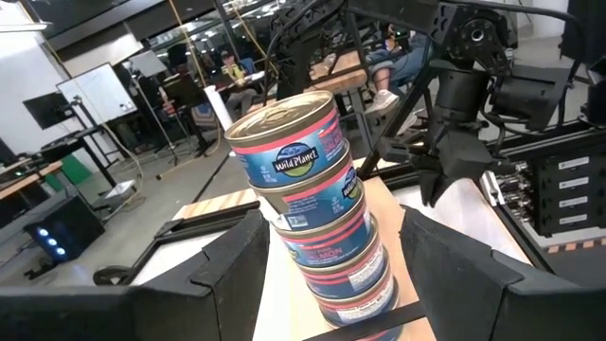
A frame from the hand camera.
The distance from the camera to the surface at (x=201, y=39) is 4474 millimeters.
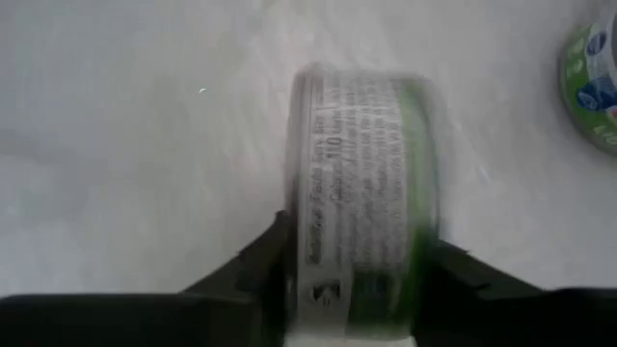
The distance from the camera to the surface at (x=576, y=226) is 143 millimeters.
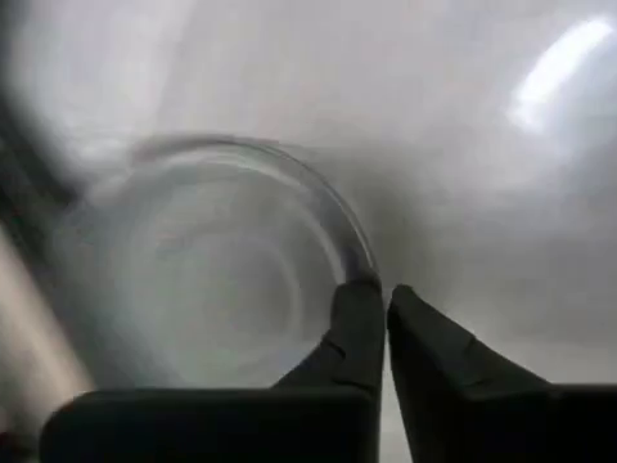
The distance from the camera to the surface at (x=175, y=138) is 175 millimeters.
